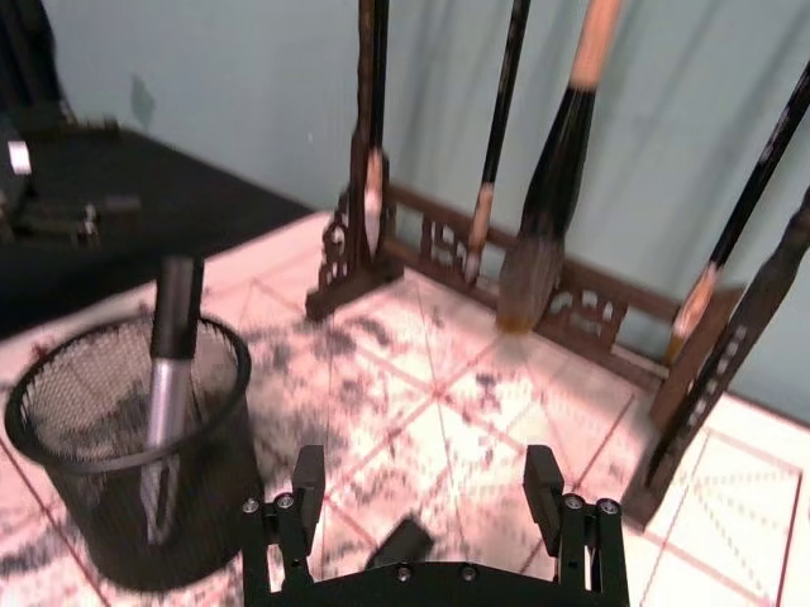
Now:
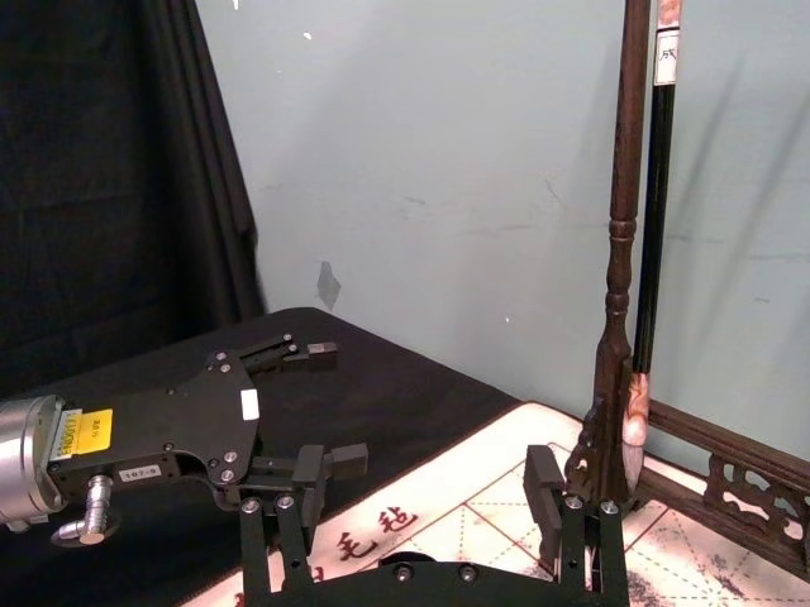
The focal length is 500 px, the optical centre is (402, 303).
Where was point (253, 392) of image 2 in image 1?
[23, 147]
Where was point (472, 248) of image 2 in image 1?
[279, 62]
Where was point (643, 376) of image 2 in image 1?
[376, 149]
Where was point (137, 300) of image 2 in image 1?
out of view
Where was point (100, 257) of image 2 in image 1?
out of view
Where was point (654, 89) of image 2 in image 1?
out of view
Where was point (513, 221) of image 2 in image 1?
[314, 35]
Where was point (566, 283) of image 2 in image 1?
hidden
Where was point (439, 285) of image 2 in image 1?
[251, 101]
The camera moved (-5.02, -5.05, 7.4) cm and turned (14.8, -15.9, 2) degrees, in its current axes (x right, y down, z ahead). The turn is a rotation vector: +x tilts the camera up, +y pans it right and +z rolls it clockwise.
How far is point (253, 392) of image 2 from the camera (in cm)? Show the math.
In image 1: (23, 147)
Lens distortion: small
Without the rotation = (23, 147) rotated by (-14.8, 15.9, -2) degrees = (215, 302)
Disparity in y = 302 - 392 = -90 px
Pixels from centre = 302 - 303 = -1 px
Depth = (focal length * move down - pixels from centre * move ahead) / disparity = (500 * (-5.05) - (-1) * 7.4) / (-90) = (-2525 - (-7.4)) / (-90) = -2517.6 / (-90) = 28.0 cm
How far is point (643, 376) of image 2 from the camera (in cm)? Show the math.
In image 1: (376, 149)
Lens distortion: small
Without the rotation = (376, 149) rotated by (-14.8, 15.9, -2) degrees = (512, 280)
Disparity in x = 512 - 643 = -131 px
Pixels from centre = 512 - 402 = 110 px
Depth = (focal length * move right - pixels from centre * move ahead) / disparity = (500 * (-5.02) - 110 * 7.4) / (-131) = (-2510 - 814) / (-131) = -3324 / (-131) = 25.4 cm
